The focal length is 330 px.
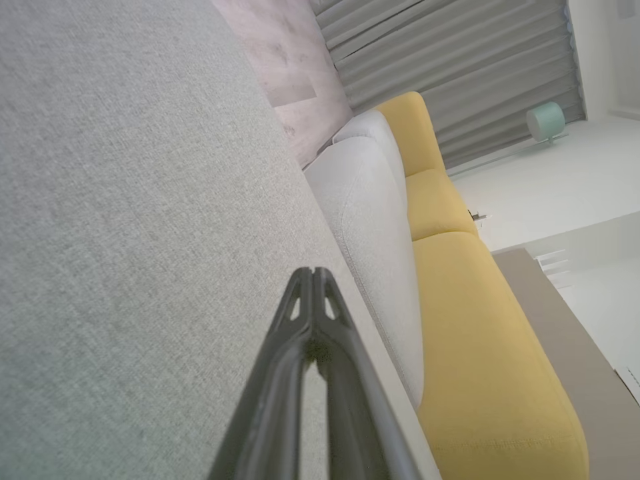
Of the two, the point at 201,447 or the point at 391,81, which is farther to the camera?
the point at 391,81

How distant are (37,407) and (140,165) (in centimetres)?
11.4

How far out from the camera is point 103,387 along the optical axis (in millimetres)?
114

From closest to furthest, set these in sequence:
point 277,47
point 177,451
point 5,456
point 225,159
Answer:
point 5,456 < point 177,451 < point 225,159 < point 277,47

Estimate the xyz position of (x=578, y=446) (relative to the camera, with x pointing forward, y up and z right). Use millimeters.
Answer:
(686, -458, 574)

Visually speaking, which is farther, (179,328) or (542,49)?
(542,49)

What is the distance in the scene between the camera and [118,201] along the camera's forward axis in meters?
0.145

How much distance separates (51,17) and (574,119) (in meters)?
4.159

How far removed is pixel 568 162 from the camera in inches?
98.76

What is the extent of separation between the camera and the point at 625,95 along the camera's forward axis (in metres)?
2.902

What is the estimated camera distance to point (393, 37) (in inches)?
124.32

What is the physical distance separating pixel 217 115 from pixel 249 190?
0.205 ft

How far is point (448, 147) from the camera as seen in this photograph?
3514mm

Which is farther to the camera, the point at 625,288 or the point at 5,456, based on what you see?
the point at 625,288

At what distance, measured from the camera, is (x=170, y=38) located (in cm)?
23.2

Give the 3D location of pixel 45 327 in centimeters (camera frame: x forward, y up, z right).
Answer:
(10.4, -3.0, -9.4)

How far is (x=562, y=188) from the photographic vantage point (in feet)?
7.154

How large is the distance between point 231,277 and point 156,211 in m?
0.058

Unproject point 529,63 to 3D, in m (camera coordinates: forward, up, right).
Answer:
(3.060, 1.649, 1.942)

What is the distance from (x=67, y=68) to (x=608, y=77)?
13.745 ft

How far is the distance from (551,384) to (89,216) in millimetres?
1014

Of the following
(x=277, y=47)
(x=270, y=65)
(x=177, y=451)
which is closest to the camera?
(x=177, y=451)

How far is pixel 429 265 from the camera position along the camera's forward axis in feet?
4.759
